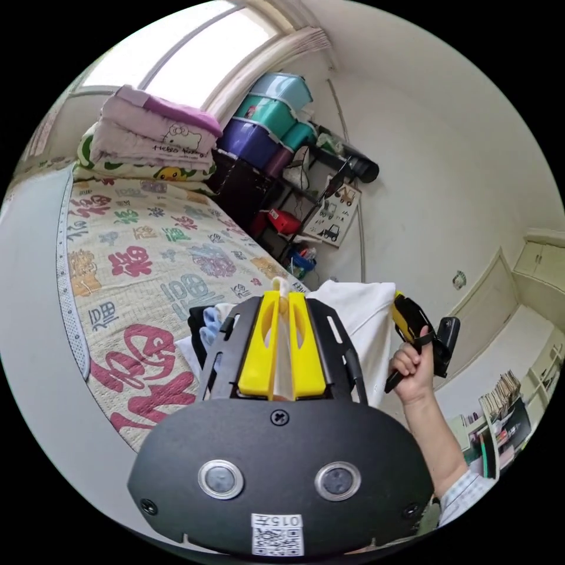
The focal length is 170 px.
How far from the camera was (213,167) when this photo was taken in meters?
1.104

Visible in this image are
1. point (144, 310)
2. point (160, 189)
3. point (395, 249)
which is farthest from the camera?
point (395, 249)

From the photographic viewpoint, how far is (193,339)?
1.155 feet

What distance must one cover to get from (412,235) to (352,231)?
79.6cm

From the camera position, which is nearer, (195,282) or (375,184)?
(195,282)

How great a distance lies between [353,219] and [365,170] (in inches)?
25.00

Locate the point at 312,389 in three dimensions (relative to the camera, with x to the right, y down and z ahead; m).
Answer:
(0.012, 0.043, 0.062)

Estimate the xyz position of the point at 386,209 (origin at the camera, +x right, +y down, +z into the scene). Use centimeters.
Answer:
(128.2, -97.2, 169.0)

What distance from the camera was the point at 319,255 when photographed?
2.186 m

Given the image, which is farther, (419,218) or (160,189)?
(419,218)

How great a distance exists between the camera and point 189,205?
905mm

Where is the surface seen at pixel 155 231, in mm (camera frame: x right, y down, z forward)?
(-563, -245, 570)

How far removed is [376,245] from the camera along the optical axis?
73.68 inches

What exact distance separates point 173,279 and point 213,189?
1.290m

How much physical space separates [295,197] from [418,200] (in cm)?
164.6

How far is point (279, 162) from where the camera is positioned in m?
1.574

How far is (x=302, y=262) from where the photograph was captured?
202.5cm

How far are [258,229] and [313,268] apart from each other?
0.875 meters

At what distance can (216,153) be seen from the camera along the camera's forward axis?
3.783 ft

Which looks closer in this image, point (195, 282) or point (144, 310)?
point (144, 310)

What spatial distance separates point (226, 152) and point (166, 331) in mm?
1650

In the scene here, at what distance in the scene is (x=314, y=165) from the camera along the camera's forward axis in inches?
67.07

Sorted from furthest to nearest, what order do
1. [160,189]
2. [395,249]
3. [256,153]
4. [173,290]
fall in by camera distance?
[395,249]
[256,153]
[160,189]
[173,290]
